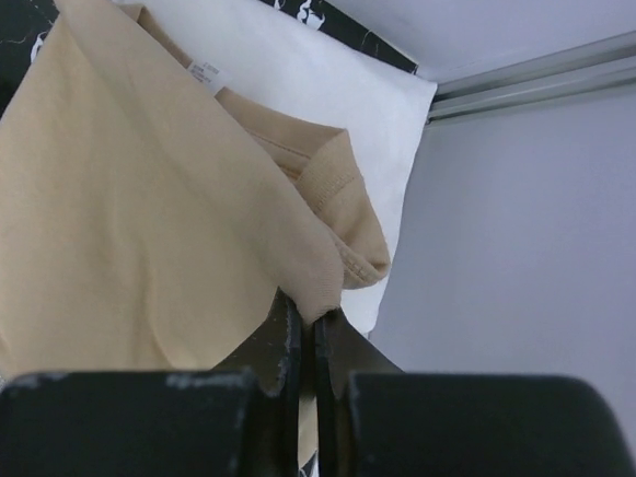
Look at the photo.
Q: Compute the depth of the tan t-shirt located at (x=135, y=234) in camera coordinates. Give it in centimeters. Digits only.
A: 22.2
Q: How far does the camera sit from the surface at (x=631, y=31) (centimeters)? Digits only.
A: 29.3
Q: What's the camera's distance to the white t-shirt located at (x=320, y=80) (centimeters)? Digits only.
A: 32.9
Q: What's the extra depth of the surface at (x=608, y=51) beyond the surface at (x=120, y=239) (centimeters)? Digits only.
A: 8.3
